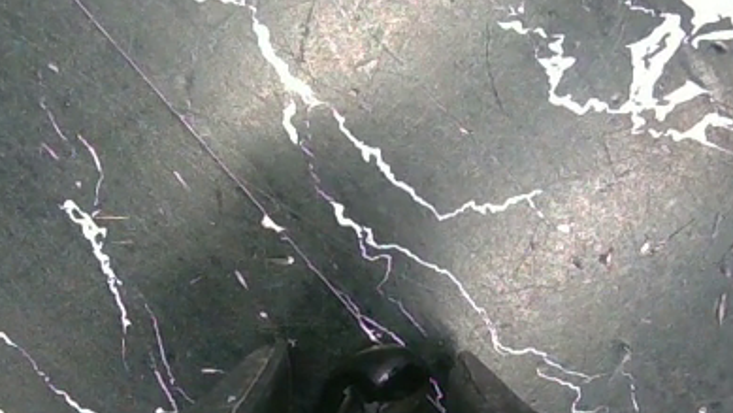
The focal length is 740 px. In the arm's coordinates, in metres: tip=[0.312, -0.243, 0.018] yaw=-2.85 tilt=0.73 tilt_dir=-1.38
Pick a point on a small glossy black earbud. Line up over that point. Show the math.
Small glossy black earbud: at (381, 381)
Where the gripper would land: (365, 362)
Error right in the picture ≈ 0.004 m
Error up in the picture ≈ -0.005 m
Picture right, in the arm's axes = (cos(yaw), sin(yaw)) = (cos(-2.85), sin(-2.85)) = (-0.958, -0.287)
Picture up, in the arm's axes = (-sin(yaw), cos(yaw)) = (0.287, -0.958)
Move = error right × picture right + error up × picture up = 0.004 × (-0.958, -0.287) + (-0.005) × (0.287, -0.958) = (-0.005, 0.004) m
Goal = tip + move = (0.312, -0.243) + (-0.005, 0.004) = (0.307, -0.239) m
Length of the move = √((-0.005)² + 0.004²) = 0.006 m
Already lined up (within 0.02 m)? 0.006 < 0.02, so yes
